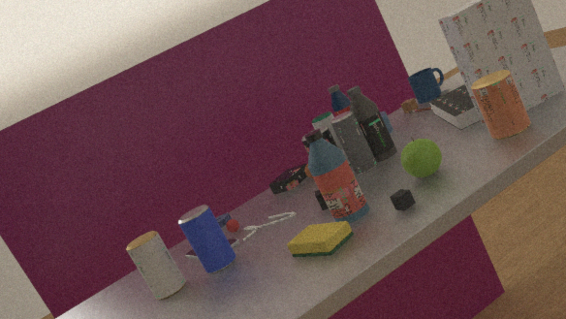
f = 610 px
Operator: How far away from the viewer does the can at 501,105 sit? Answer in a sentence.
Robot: The depth is 108.1 cm.
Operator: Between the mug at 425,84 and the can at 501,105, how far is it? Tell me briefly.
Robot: Around 59.7 cm, point to point.
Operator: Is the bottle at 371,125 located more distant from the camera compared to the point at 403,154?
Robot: yes
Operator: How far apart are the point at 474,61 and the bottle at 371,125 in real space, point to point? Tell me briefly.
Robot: About 27.2 cm apart.
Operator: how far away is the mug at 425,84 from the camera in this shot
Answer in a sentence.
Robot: The camera is 166.8 cm from the mug at 425,84.
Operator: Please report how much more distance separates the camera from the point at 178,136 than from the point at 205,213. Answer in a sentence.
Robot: That's about 73.6 cm.
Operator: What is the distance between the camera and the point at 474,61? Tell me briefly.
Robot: Depth: 115.8 cm.
